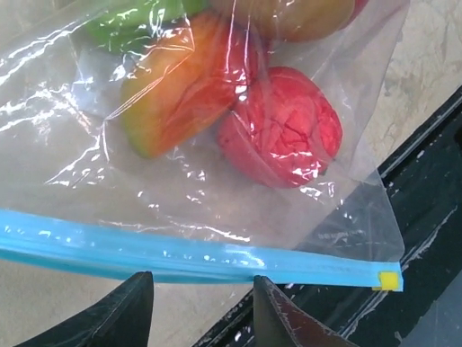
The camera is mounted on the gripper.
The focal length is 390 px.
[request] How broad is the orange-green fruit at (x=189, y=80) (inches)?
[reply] It measures about 1.9in.
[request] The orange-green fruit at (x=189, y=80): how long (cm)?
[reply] It's about 7.7cm long.
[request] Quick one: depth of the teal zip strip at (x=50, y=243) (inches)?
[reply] 5.2in, roughly.
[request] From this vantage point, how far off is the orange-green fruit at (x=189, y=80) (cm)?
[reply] Its depth is about 19.1cm.
